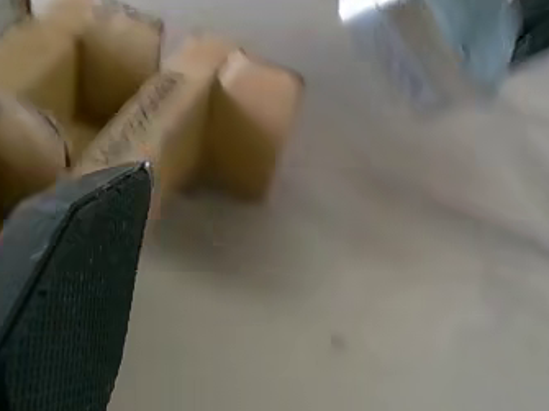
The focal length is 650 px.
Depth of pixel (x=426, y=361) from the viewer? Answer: 7 in
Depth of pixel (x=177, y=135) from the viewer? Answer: 7 in
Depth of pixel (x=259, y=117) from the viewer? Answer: 7 in
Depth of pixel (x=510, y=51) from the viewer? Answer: 6 in
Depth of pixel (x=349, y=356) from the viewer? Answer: 7 in
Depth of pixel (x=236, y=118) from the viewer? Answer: 7 in
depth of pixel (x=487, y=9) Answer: 6 in
